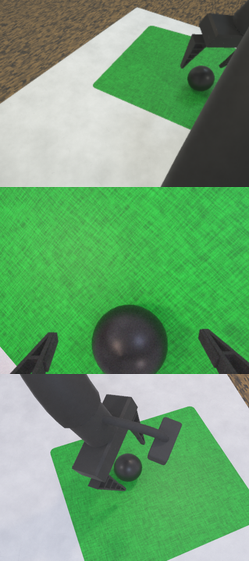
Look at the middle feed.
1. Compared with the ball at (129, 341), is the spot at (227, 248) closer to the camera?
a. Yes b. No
b.
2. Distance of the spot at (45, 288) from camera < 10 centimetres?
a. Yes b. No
b.
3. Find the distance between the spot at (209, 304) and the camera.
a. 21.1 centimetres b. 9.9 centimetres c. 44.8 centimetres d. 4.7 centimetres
a.
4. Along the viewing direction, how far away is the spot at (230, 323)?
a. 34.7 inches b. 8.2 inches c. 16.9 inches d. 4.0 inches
b.
